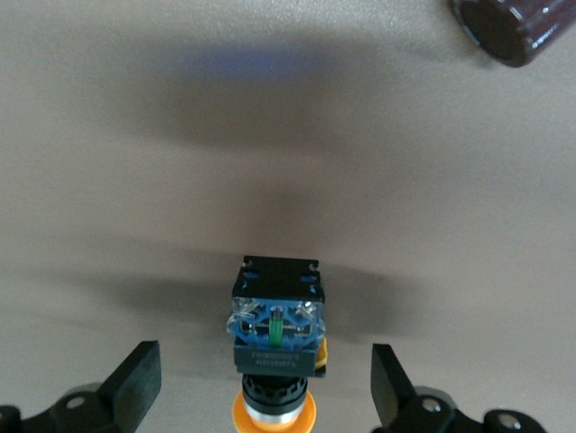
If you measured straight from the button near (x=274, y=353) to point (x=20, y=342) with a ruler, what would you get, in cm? Around 13.3 cm
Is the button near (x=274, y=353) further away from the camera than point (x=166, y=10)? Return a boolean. True
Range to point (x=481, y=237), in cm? Around 14.7 cm
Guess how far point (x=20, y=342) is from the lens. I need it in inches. Around 7.0 in
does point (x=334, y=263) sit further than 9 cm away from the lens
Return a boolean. True
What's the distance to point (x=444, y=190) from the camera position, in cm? Around 13.9 cm
